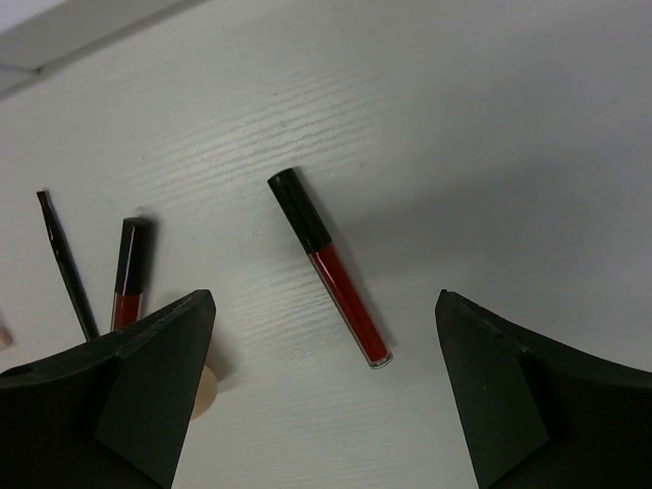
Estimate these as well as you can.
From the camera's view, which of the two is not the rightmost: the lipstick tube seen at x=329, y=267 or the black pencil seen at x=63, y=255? the black pencil
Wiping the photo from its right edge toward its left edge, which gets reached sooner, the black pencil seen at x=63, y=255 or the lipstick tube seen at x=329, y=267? the lipstick tube
